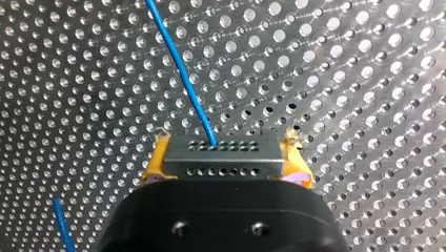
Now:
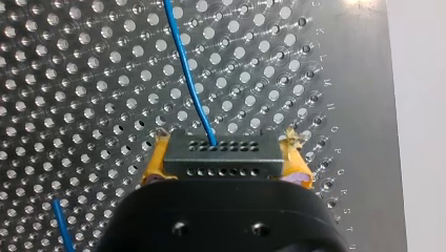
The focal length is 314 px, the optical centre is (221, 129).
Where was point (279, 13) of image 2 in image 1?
out of view
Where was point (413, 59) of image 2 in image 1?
out of view
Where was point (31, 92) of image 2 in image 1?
[330, 67]
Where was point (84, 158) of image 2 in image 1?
[370, 143]
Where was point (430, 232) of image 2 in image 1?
out of view
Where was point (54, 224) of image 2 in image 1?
hidden
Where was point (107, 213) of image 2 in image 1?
[377, 205]
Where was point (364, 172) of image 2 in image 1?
out of view
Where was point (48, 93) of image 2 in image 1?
[354, 69]
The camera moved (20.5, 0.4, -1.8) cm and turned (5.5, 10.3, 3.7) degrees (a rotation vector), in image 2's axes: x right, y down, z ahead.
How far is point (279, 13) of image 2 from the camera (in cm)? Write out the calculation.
In image 1: out of view, so can't triangulate
Estimated depth ≈ 24.1 cm
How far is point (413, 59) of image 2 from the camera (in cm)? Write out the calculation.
In image 1: out of view, so can't triangulate
Estimated depth ≈ 24.9 cm
